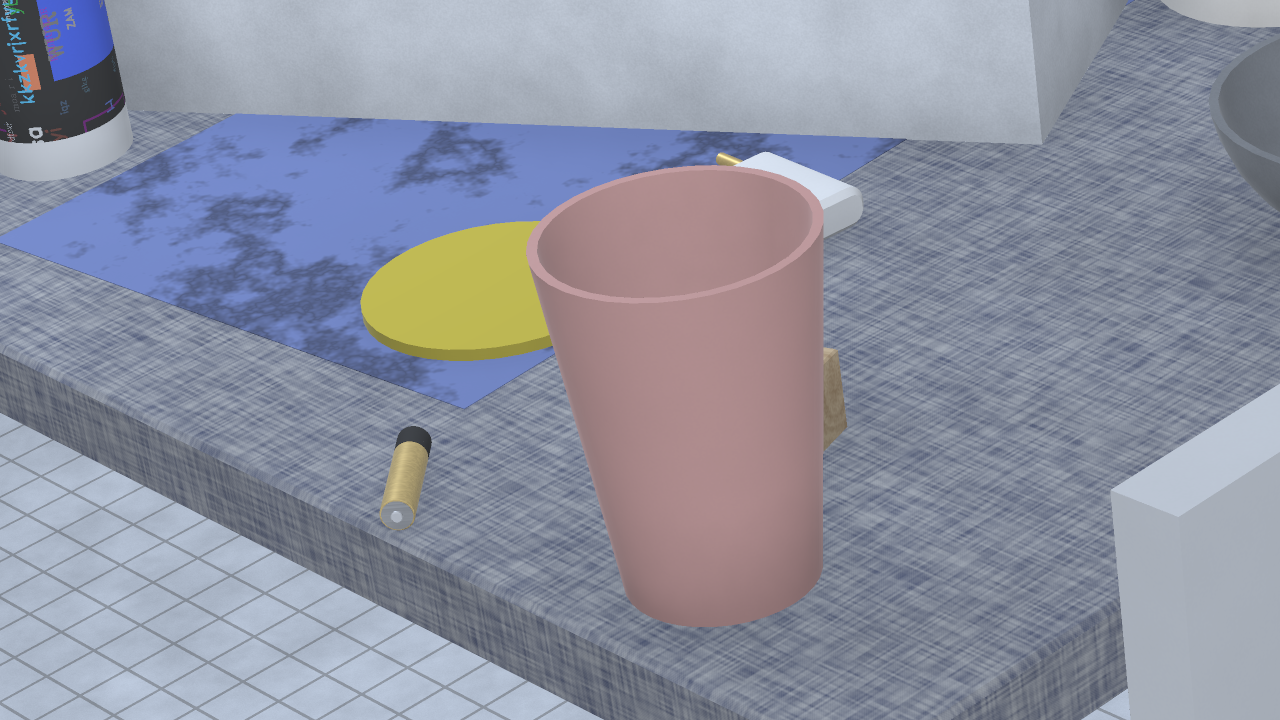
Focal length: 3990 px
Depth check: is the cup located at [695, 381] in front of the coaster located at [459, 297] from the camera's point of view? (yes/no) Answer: yes
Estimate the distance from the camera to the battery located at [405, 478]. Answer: 1.17 meters
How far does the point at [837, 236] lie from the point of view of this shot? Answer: 1.30 meters
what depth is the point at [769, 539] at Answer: 1.08 meters
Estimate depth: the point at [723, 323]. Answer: 1.04 meters
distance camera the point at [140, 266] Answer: 1.34 meters
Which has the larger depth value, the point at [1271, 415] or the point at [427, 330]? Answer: the point at [427, 330]
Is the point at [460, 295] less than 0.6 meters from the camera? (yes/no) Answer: no
